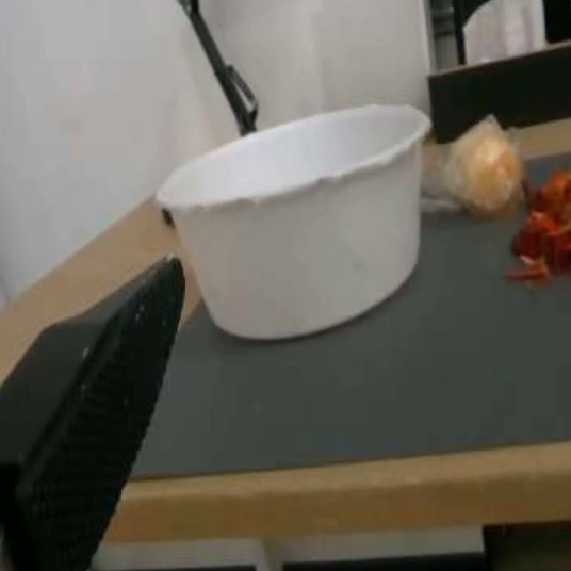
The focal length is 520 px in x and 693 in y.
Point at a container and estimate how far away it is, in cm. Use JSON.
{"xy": [296, 217], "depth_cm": 33.2}
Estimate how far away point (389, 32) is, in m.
0.80
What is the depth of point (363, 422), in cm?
27.4
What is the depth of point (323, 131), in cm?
52.2
